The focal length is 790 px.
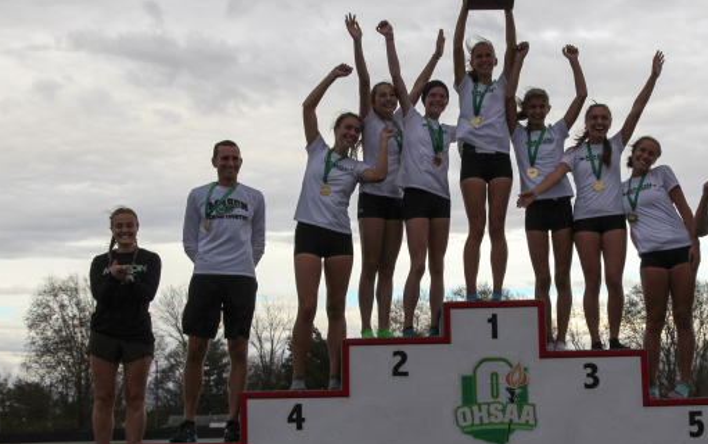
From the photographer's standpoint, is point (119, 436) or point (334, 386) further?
point (119, 436)

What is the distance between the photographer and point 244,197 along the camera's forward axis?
5.98 metres

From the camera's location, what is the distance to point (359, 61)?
630 cm

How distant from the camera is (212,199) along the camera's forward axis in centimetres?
595

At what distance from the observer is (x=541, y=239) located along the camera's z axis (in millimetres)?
6145

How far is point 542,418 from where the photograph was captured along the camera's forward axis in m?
5.15

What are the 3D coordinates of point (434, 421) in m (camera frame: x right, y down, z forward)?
(0.53, 1.31, 5.19)

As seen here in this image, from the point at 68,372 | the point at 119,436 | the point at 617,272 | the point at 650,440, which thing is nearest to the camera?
the point at 650,440

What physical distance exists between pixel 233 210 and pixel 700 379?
3811 cm

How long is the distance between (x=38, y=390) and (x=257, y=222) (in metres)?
49.6

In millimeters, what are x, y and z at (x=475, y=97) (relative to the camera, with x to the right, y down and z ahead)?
(990, -1002, 6389)

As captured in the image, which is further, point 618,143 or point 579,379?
point 618,143

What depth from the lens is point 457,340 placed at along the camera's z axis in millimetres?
5295

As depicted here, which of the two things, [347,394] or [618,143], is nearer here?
[347,394]

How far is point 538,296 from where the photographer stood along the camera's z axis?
619cm

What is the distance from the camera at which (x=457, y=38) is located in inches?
253

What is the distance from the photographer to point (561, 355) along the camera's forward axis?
5201 mm

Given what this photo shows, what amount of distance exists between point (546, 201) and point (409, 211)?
3.69 feet

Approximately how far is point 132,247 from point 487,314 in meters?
2.57

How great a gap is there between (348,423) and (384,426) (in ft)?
0.78

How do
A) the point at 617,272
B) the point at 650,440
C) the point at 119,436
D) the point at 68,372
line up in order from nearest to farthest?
the point at 650,440, the point at 617,272, the point at 119,436, the point at 68,372

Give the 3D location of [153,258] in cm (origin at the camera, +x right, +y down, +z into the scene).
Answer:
(-144, 27, 586)

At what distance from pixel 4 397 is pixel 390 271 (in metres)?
58.5
